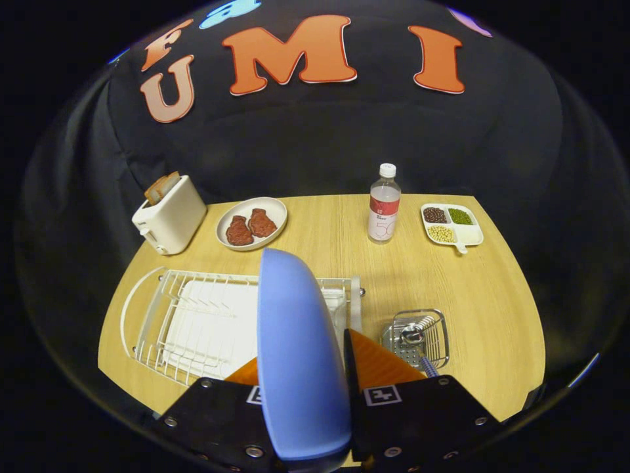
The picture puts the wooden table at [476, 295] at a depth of 31.3 centimetres.
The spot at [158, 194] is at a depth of 44.8 centimetres.
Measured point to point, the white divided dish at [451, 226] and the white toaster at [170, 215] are 68.5 centimetres apart.
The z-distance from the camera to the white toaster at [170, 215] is 45.6 centimetres.
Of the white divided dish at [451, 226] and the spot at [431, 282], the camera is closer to the spot at [431, 282].
